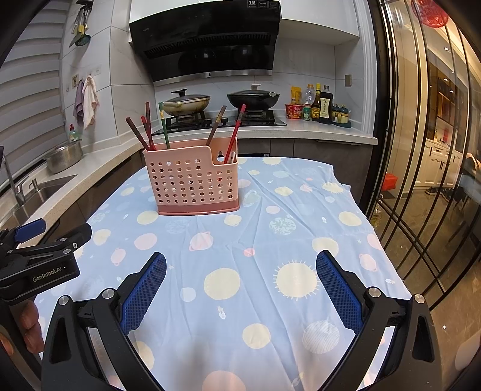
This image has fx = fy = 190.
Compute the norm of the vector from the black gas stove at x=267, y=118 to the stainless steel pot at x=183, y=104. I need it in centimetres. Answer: Approximately 49.6 cm.
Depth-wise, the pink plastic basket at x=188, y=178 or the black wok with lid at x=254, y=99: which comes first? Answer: It looks like the pink plastic basket is nearer.
